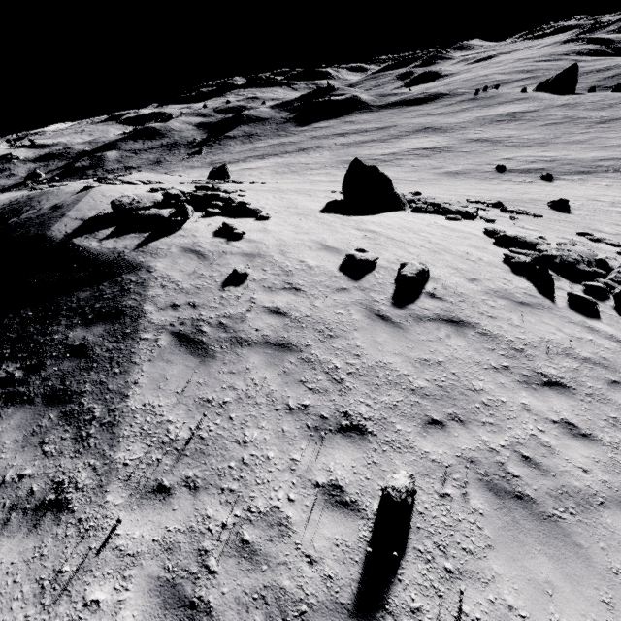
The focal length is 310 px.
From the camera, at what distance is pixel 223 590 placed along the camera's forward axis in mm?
3314

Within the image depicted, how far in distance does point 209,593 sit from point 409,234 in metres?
12.0

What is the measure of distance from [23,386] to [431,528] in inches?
289

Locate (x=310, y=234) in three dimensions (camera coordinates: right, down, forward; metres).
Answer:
(0.02, -2.79, 11.36)

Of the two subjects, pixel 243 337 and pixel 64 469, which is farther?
pixel 243 337

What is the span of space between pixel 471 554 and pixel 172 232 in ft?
36.0

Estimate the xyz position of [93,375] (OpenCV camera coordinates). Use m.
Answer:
(-4.04, 1.22, 5.78)

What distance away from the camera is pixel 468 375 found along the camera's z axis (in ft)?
19.7

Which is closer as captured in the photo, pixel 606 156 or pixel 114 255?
pixel 114 255

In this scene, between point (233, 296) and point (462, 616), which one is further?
point (233, 296)

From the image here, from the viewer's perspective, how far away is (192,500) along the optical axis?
4.04 m

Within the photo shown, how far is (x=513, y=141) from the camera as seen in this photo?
49.1 meters

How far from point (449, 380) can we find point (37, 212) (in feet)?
66.7

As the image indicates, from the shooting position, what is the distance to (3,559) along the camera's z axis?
3.59 m

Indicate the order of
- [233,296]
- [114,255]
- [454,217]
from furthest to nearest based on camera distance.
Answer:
[454,217]
[114,255]
[233,296]

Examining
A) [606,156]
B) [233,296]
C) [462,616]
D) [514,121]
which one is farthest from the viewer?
[514,121]

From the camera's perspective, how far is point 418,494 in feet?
13.8

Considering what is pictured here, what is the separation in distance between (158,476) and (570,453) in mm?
6119

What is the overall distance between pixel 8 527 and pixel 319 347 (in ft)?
16.6

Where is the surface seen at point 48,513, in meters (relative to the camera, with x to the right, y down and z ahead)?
(-3.34, 2.59, 3.95)

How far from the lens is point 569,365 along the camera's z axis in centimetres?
653

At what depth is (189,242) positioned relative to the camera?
9945mm

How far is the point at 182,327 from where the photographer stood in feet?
21.7
